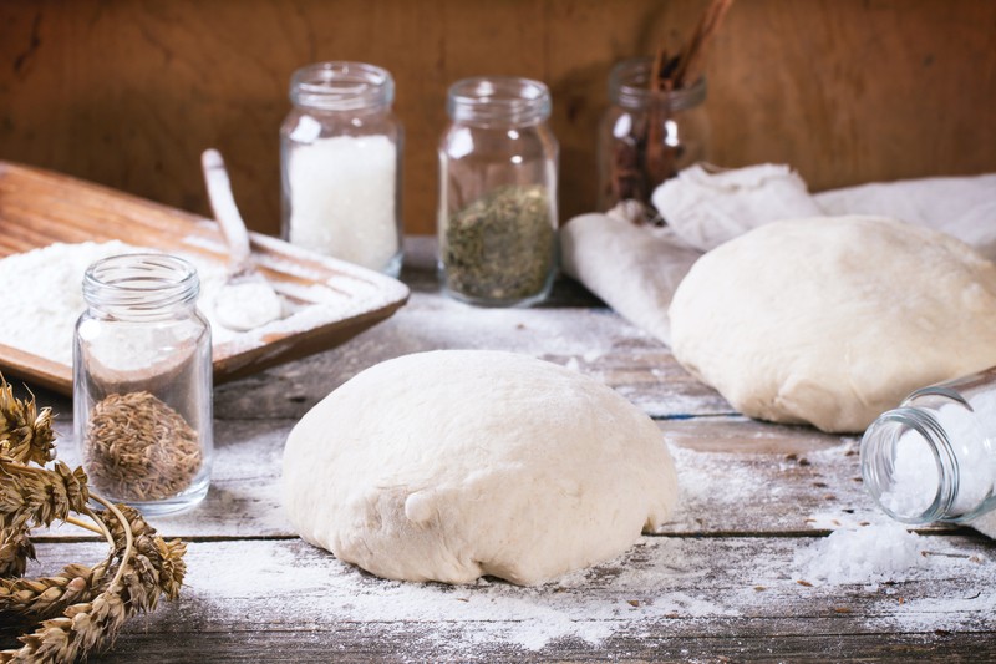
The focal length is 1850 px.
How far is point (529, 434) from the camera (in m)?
0.77
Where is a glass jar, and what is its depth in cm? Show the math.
Pixel: (143, 384)
Edges: (136, 254), (151, 513)
Span in the image = sqrt((151 - 136)^2 + (513 - 254)^2) = 259 px
Actual span: about 11.1 cm
Distance = focal length * actual span / span in the image = 1850 * 11.1 / 259 = 79.3 cm
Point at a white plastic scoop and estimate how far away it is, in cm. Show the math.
Pixel: (242, 270)
Edges: (211, 150), (254, 328)
Span in the image = sqrt((254 - 211)^2 + (328 - 150)^2) = 183 px
Actual span: about 9.5 cm
Distance = focal length * actual span / span in the image = 1850 * 9.5 / 183 = 96.0 cm
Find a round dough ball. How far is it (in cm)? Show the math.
Pixel: (477, 470)
Edges: (286, 466), (671, 470)
Span in the image = sqrt((671 - 286)^2 + (470 - 466)^2) = 385 px
Actual span: about 16.1 cm
Distance = focal length * actual span / span in the image = 1850 * 16.1 / 385 = 77.4 cm
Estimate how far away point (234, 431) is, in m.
0.89
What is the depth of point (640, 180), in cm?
112.0
